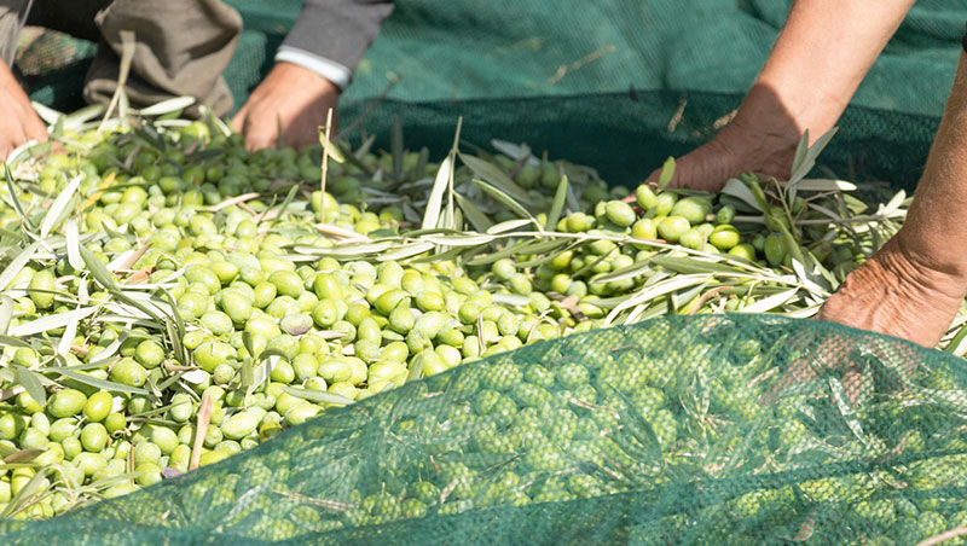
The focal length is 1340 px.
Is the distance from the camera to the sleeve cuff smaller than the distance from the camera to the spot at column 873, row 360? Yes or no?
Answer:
no
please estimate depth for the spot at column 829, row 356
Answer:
84.7 cm
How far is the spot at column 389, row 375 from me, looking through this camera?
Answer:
94.8 cm
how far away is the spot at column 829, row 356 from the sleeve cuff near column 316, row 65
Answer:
77.5 cm
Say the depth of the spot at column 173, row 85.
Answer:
139.7 cm
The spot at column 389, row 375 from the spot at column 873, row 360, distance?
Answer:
33.0 cm
